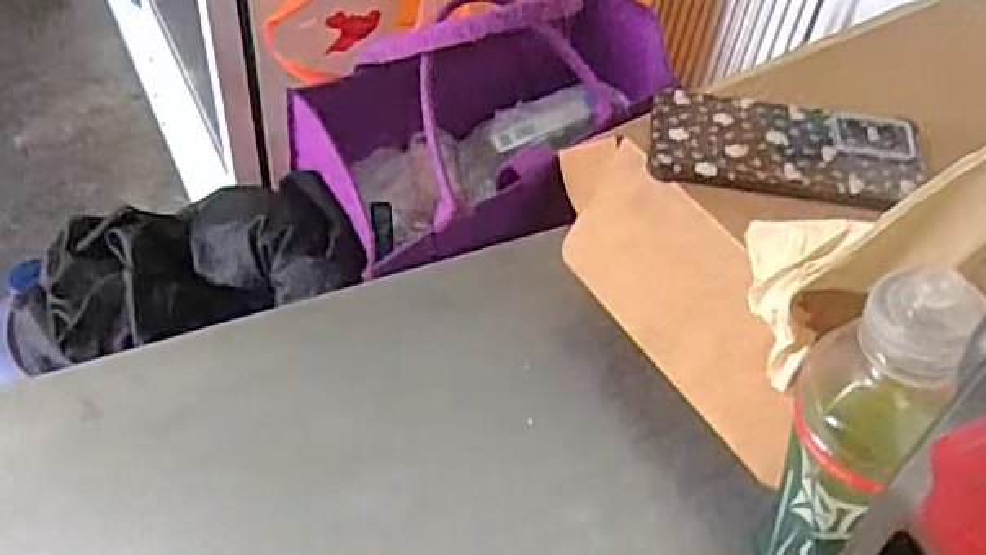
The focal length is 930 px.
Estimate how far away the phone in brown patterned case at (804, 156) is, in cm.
57.9
